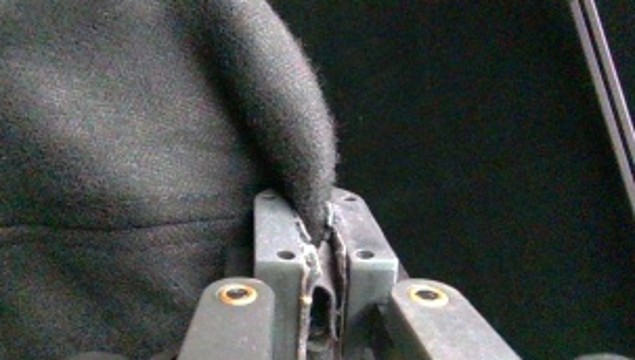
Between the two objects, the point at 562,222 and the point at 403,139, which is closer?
the point at 562,222

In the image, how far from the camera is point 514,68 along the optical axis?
44.93 inches

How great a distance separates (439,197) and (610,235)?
1.234ft

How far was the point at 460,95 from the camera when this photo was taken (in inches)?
47.44

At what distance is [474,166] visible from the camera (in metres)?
1.198

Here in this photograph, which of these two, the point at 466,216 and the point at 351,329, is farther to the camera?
the point at 466,216

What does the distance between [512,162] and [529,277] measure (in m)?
0.283

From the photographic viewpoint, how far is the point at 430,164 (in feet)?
4.091

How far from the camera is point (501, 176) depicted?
45.99 inches

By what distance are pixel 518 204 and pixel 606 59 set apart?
35.4 cm

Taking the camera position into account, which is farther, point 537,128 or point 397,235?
point 397,235

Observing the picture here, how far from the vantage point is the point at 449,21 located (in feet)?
3.954

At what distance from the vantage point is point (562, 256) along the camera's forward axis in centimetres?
111.4

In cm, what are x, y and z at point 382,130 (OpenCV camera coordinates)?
(17.6, -13.5, 130.4)

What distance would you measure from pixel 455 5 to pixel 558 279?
0.709m

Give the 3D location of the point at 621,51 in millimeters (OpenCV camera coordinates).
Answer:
(628, -267, 1035)

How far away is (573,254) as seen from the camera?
110.5cm

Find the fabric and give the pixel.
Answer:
(283,109)
